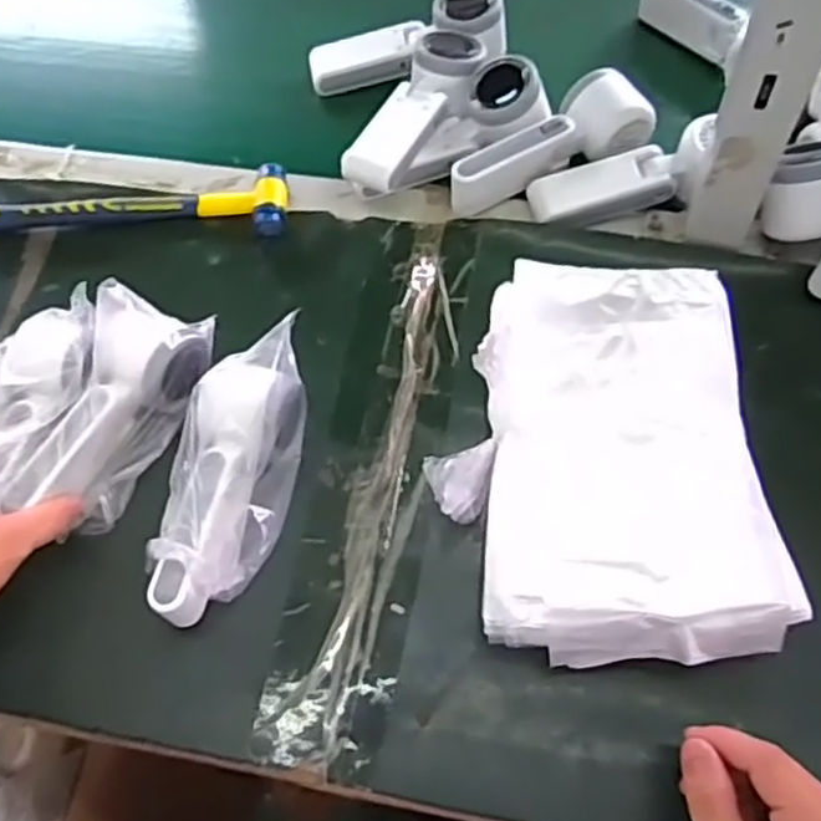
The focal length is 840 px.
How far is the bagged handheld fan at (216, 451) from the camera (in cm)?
51.7
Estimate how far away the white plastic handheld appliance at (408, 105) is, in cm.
66.1
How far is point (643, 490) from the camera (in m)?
0.480
